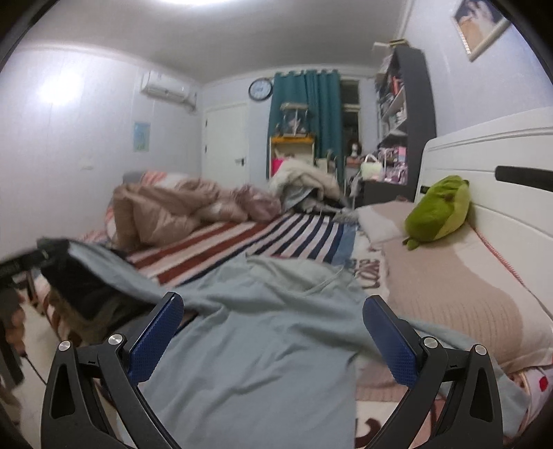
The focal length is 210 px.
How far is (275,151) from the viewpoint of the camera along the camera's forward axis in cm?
304.3

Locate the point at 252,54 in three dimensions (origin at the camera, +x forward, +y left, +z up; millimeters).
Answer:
(2237, 284, 2615)

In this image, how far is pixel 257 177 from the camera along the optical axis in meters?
3.364

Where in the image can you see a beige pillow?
(449, 297)

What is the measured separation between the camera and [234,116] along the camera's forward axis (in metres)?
3.341

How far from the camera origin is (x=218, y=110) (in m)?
3.415

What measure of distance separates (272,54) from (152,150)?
222.7 centimetres

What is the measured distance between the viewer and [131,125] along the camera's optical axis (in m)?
2.079

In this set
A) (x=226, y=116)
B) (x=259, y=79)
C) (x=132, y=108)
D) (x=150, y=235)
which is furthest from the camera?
(x=226, y=116)

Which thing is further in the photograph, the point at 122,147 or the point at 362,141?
the point at 362,141

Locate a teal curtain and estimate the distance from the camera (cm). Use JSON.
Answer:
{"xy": [324, 109], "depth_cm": 276.2}

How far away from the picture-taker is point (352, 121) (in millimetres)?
2832

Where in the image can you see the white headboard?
(501, 145)

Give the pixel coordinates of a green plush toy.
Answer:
(439,214)

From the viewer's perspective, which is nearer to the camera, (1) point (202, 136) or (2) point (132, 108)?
(2) point (132, 108)

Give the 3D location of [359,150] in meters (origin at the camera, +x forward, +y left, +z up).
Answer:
(2.854, -1.313, 1.296)

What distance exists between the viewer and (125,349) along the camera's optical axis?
0.204ft

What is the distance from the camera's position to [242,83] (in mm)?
3045

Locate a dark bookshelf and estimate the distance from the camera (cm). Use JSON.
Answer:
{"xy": [415, 114], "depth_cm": 120.7}

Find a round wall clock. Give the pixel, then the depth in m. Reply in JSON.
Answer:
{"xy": [261, 89], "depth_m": 3.010}

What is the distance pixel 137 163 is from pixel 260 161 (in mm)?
1912

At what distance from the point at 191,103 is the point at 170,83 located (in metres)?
0.667

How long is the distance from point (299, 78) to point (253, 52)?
2.939ft
